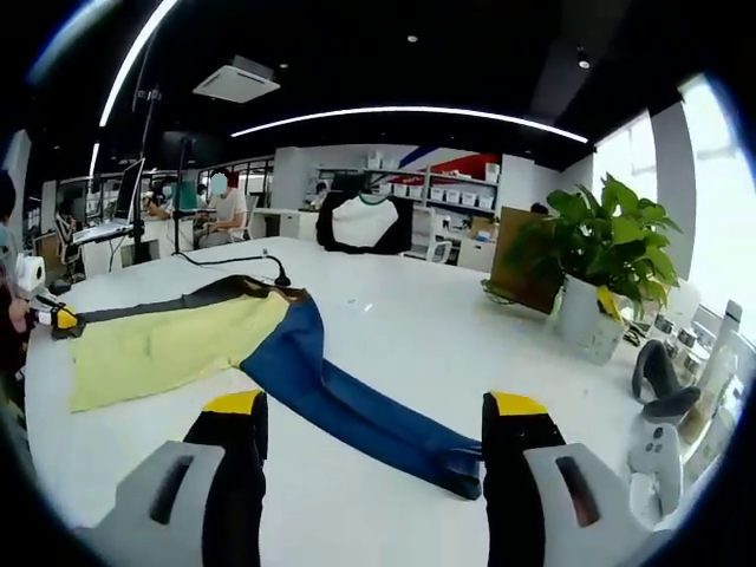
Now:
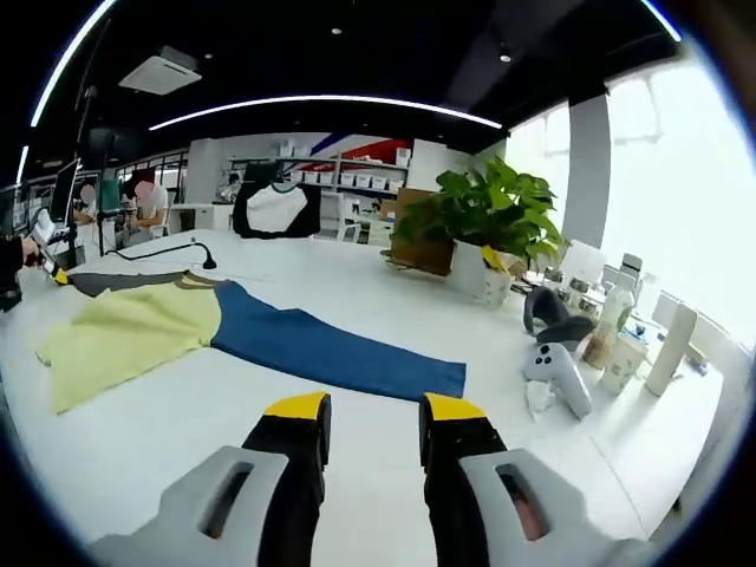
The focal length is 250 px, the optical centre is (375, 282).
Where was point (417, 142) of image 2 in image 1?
[505, 157]
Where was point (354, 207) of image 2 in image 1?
[445, 223]
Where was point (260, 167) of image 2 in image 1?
[348, 177]
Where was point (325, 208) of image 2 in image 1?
[417, 223]
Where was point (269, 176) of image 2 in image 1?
[358, 187]
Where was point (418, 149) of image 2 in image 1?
[507, 164]
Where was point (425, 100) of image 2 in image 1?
[509, 112]
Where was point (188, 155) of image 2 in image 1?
[273, 162]
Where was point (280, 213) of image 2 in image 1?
[368, 226]
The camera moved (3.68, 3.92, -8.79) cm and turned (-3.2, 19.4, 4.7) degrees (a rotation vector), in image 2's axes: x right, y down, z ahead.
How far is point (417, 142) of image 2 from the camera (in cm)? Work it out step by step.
Match in image 1: (505, 157)
Lens distortion: too large to triangulate
Depth ≈ 453.8 cm
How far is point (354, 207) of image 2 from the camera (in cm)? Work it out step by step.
Match in image 1: (445, 223)
Lens distortion: small
With the camera's turn undone = (445, 223) rotated by (3.2, -19.4, -4.7) degrees = (354, 208)
Parallax in y = 208 - 207 = 1 px, too small to triangulate
Depth ≈ 307.9 cm
